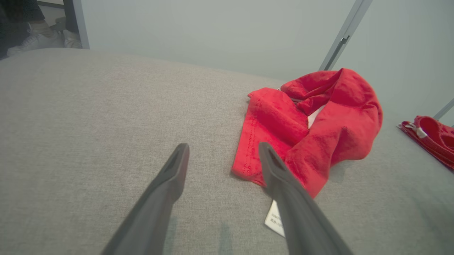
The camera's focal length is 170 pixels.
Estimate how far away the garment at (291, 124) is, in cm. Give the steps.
Physical size ~ 15.7 cm
Edges: (245, 114), (372, 143)
Size in the image = sqrt((372 - 245)**2 + (143 - 114)**2) = 130 px
Distance = focal length * physical size / size in the image = 170 * 15.7 / 130 = 20.5 cm
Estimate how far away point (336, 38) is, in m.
0.685
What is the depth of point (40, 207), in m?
0.127
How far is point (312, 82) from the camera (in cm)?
28.8
